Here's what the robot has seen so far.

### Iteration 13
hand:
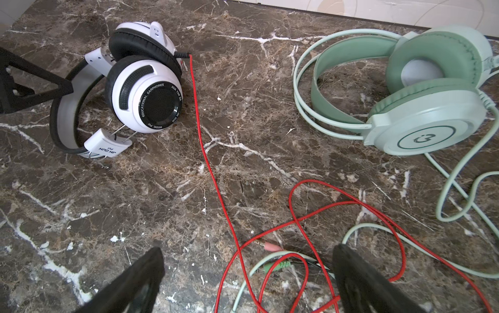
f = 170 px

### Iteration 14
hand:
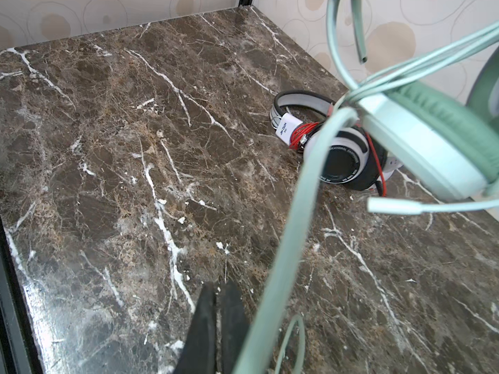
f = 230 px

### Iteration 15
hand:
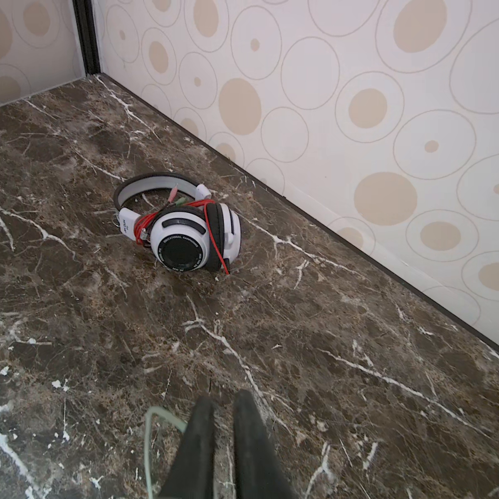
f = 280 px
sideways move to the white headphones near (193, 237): Left by 3.9 centimetres
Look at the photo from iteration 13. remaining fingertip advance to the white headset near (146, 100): 17.4 centimetres
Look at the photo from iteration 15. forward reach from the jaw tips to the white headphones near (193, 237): 29.7 centimetres
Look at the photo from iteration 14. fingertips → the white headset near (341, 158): 33.0 centimetres
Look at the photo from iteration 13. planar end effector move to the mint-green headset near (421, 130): Right by 19.4 centimetres; up by 2.3 centimetres
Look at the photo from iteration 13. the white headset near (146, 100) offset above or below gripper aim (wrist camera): Up by 4.3 centimetres
